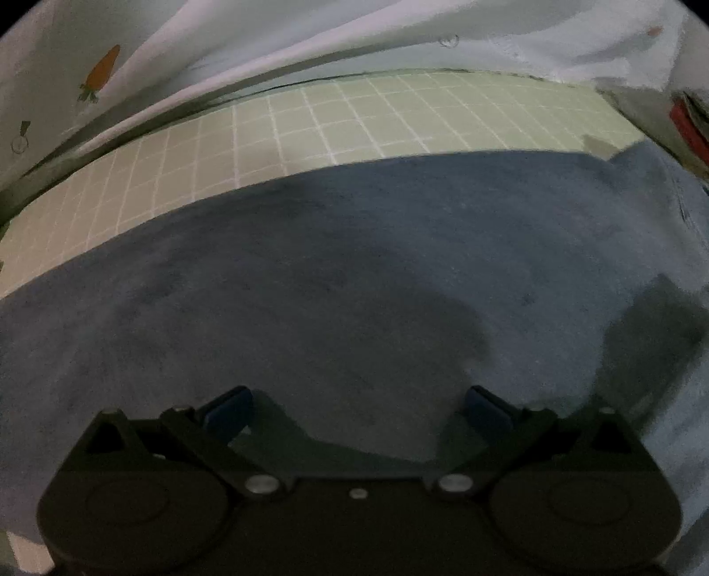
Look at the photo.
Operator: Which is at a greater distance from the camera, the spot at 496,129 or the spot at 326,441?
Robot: spot at 496,129
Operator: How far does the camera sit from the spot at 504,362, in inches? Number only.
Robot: 5.9
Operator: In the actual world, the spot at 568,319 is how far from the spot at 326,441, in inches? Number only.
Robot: 5.6
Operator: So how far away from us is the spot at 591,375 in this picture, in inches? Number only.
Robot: 5.6
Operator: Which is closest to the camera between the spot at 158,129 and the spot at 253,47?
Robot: spot at 253,47
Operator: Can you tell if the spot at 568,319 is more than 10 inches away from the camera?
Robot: No
